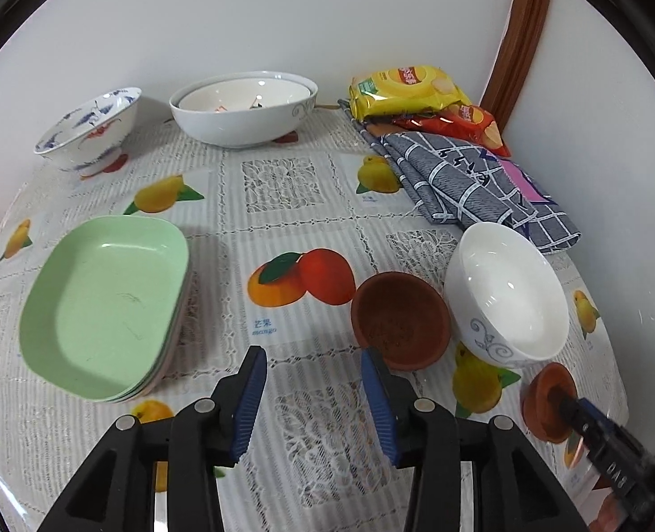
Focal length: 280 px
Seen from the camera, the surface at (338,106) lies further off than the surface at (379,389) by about 35.3 centimeters.
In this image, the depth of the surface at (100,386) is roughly 11.9 centimeters.
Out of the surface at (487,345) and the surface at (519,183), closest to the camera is the surface at (487,345).
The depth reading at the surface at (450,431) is 6.1 centimeters.
